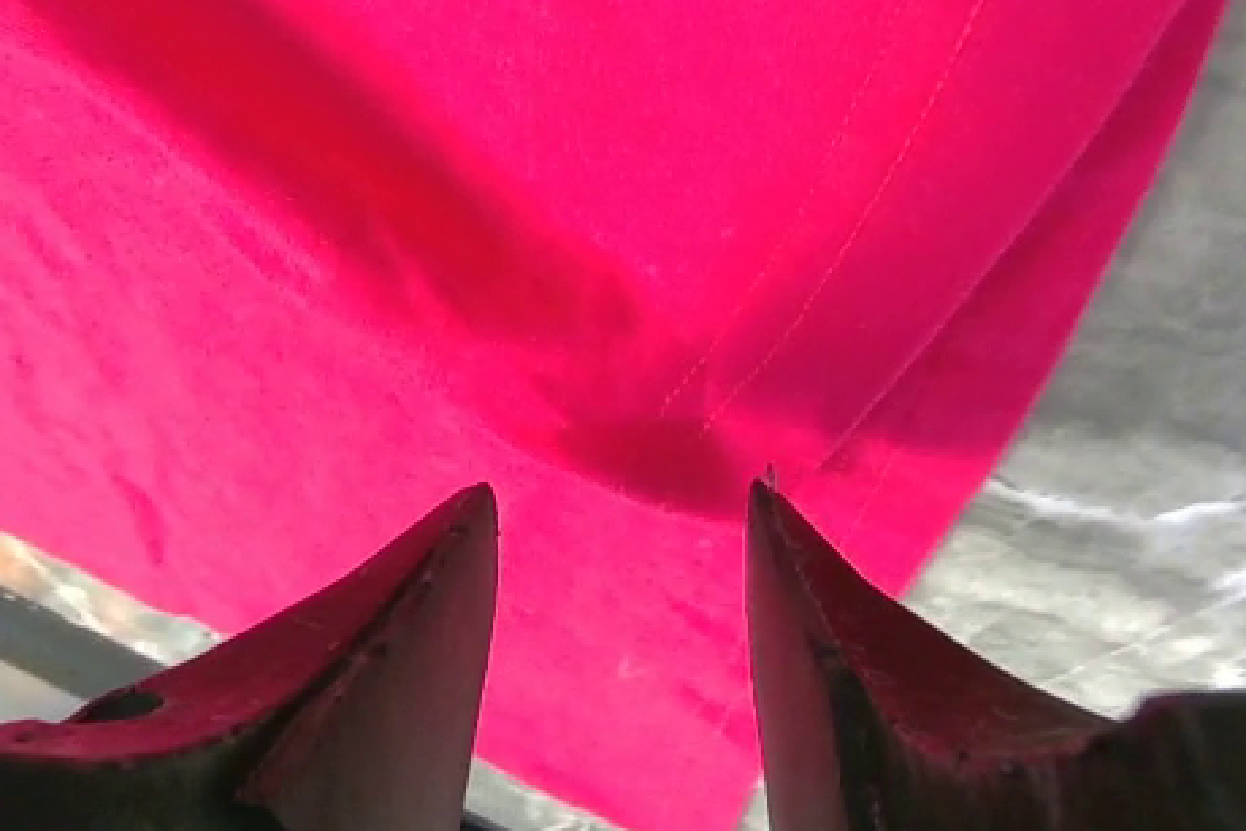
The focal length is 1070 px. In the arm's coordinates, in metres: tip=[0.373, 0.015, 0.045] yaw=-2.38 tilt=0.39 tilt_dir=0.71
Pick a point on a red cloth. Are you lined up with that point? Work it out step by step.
Red cloth: at (304, 133)
Going straight down, the gripper lands at: (666, 417)
Error right in the picture: about -0.052 m
Error up in the picture: about 0.038 m
Picture right, in the arm's axes = (cos(yaw), sin(yaw)) = (cos(-2.38), sin(-2.38)) = (-0.724, -0.690)
Picture up, in the arm's axes = (-sin(yaw), cos(yaw)) = (0.690, -0.724)
Move = error right * picture right + error up * picture up = -0.052 * (-0.724, -0.690) + 0.038 * (0.690, -0.724) = (0.064, 0.008) m
Target = tip + move = (0.373, 0.015) + (0.064, 0.008) = (0.437, 0.023) m
Distance to move = sqrt(0.064^2 + 0.008^2) = 0.064 m
Lined up (within 0.02 m)? 0.064 >= 0.02, so no
